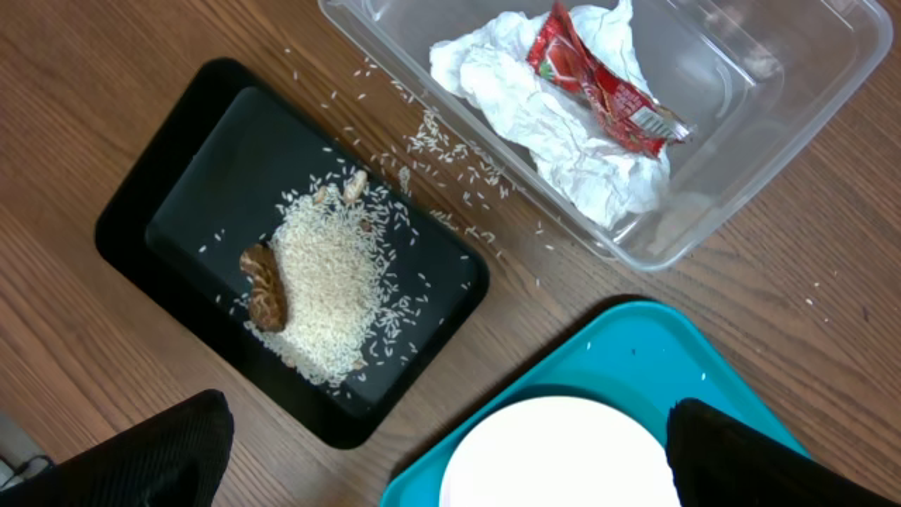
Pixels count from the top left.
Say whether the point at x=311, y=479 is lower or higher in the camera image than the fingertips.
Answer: Lower.
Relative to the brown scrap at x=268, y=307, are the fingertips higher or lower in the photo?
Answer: Lower.
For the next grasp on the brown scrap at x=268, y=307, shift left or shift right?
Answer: Left.
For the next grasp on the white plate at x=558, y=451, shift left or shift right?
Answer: Right.
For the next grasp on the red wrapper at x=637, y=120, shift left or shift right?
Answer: Right.
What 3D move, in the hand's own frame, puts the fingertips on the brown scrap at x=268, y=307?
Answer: Left 14.7 cm / down 12.4 cm / forward 23.6 cm.
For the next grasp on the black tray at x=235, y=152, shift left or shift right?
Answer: Left.
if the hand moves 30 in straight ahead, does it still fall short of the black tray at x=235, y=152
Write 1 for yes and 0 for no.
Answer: 0
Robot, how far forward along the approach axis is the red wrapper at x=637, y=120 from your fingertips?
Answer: 23.9 cm.
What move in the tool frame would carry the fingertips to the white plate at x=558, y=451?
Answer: Right 8.3 cm / down 22.6 cm / forward 18.6 cm.
